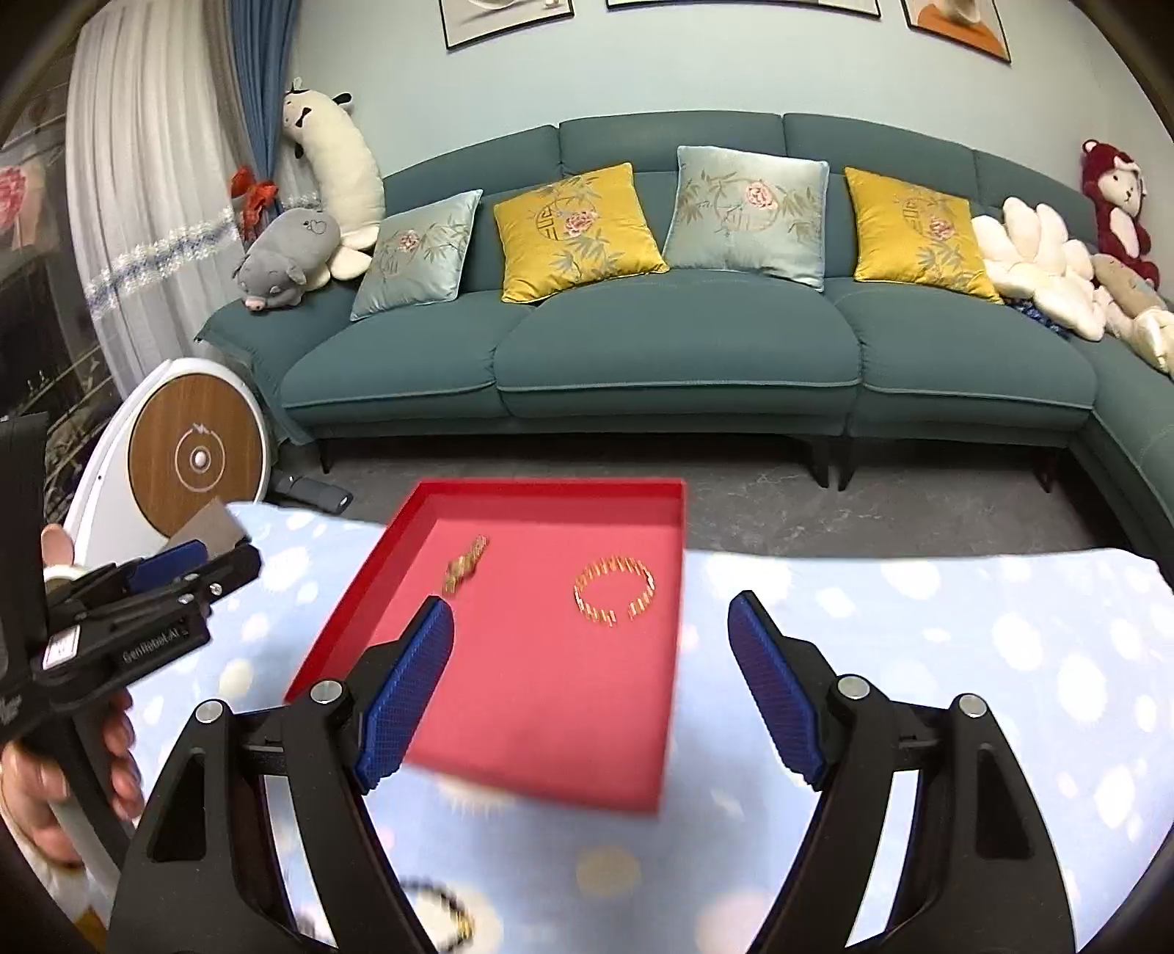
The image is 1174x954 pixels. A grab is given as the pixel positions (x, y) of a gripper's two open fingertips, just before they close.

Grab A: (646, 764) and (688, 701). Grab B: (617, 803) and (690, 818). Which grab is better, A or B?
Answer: B

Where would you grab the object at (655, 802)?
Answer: [[646, 730], [690, 733]]

